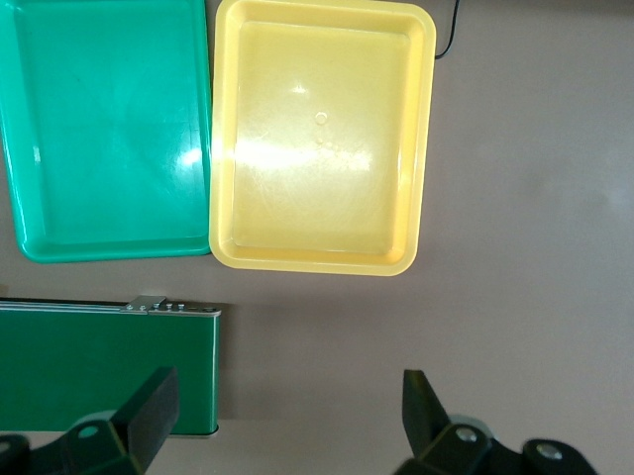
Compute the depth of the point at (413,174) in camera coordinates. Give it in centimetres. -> 48.7 centimeters
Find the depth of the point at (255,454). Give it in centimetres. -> 54.9 centimeters
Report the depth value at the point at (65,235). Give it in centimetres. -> 49.8 centimeters
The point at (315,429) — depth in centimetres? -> 54.8 centimeters
